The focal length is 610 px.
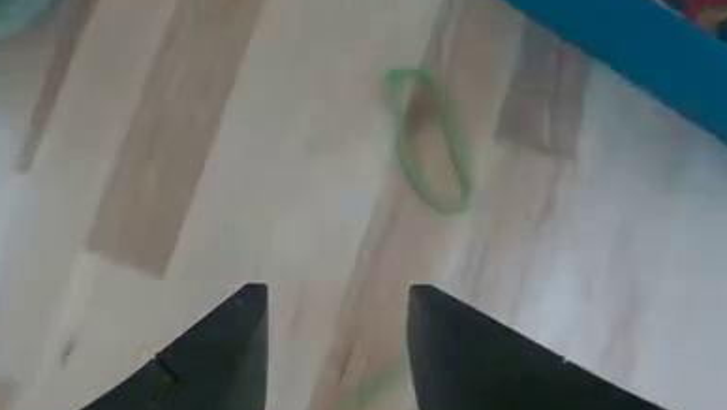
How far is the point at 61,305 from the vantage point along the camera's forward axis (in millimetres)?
289

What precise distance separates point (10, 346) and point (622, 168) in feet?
1.021

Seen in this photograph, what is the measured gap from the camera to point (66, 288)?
0.291m

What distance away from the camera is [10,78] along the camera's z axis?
30.8cm

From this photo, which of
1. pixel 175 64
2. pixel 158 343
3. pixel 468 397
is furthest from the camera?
pixel 175 64

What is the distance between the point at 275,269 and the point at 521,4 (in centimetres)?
17.6

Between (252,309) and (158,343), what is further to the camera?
(158,343)

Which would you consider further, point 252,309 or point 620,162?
point 620,162

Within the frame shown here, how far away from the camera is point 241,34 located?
1.026ft

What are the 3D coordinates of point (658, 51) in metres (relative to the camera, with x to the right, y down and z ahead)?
(0.122, -0.064, 0.272)

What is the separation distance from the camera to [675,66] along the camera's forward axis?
27.5 cm

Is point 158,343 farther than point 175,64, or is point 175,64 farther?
point 175,64

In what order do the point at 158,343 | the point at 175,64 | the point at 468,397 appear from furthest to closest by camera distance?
the point at 175,64 > the point at 158,343 > the point at 468,397

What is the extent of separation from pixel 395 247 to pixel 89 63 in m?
0.188

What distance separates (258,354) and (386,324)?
0.209m

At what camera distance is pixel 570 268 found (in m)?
0.296

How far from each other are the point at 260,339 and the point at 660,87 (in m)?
0.267

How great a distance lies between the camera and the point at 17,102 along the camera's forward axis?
306 millimetres

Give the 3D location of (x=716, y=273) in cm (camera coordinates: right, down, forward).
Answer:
(15.7, 3.1, 29.7)

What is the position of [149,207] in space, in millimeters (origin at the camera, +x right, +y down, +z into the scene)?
(-109, 1, 298)

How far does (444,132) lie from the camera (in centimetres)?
30.6

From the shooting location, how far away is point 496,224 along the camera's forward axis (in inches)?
11.77

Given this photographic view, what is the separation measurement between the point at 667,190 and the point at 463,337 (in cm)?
25.3
